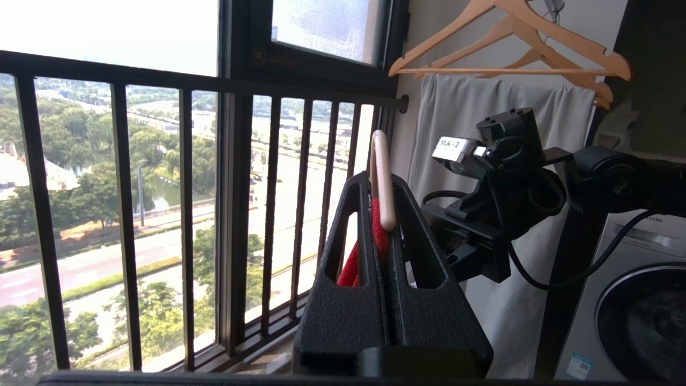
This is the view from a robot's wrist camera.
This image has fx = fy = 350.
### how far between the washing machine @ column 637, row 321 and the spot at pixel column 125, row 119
I get 172.5 centimetres.

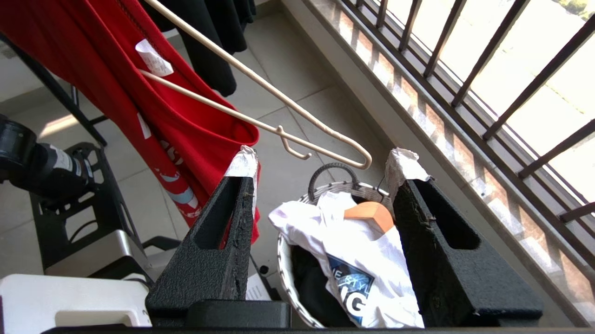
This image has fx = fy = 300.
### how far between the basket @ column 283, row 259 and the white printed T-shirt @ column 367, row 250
I get 19.8 centimetres.

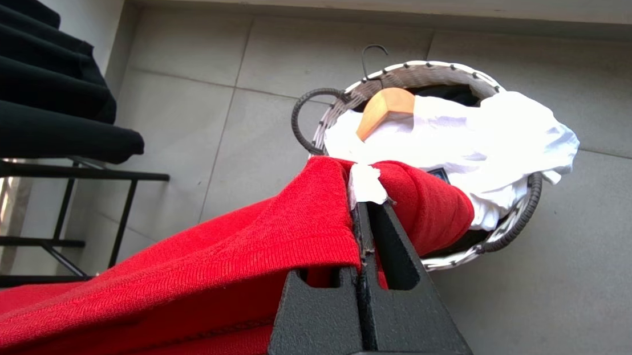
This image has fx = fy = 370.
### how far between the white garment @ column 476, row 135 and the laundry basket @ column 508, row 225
I get 14.2 centimetres.

